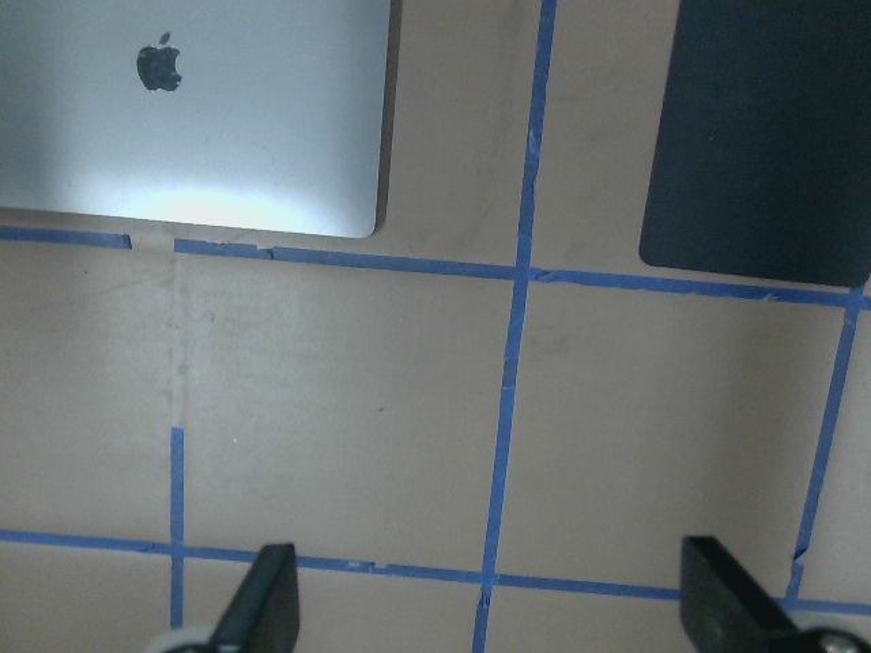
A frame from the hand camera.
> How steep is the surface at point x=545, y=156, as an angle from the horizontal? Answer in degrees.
0 deg
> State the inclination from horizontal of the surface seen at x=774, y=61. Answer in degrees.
1 deg
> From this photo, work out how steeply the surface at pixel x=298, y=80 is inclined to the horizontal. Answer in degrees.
0 deg
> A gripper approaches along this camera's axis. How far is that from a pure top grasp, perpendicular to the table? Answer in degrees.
11 deg
